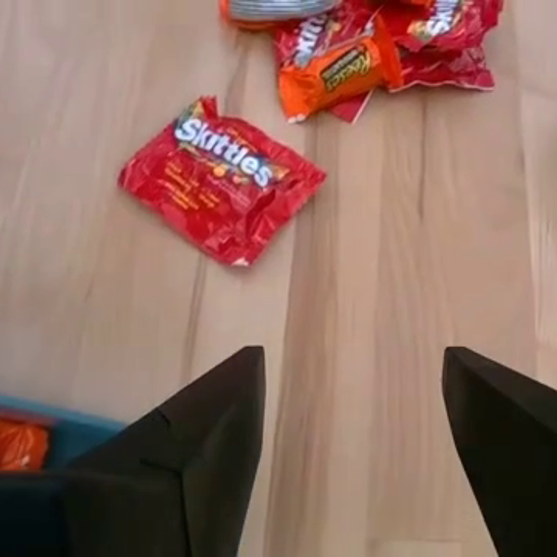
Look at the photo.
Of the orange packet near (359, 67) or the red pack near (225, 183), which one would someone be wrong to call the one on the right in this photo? The red pack
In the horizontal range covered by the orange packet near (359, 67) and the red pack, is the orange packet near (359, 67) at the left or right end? Right
